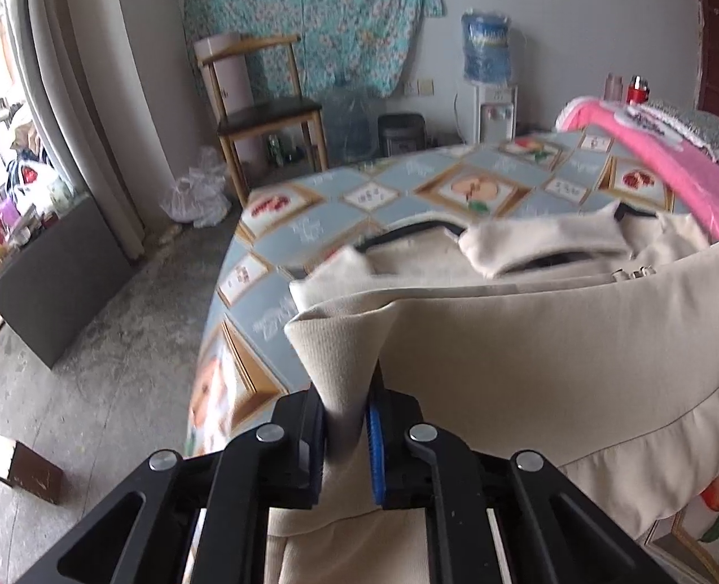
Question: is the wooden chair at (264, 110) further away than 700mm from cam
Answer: Yes

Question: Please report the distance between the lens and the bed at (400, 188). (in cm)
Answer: The range from the camera to the bed at (400, 188) is 47.5cm.

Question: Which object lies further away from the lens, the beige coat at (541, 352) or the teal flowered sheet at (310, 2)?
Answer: Given the beige coat at (541, 352) and the teal flowered sheet at (310, 2), the farther one from the lens is the teal flowered sheet.

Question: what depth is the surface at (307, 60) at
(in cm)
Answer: The z-distance from the camera to the surface at (307, 60) is 153.6cm.

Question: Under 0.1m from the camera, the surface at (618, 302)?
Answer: No

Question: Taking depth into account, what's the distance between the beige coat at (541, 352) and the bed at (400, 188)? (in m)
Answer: The direct distance between the beige coat at (541, 352) and the bed at (400, 188) works out to 0.377m.

